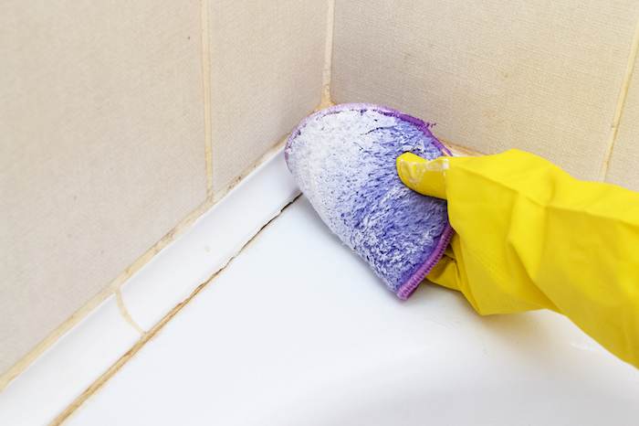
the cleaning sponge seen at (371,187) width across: 5 inches.
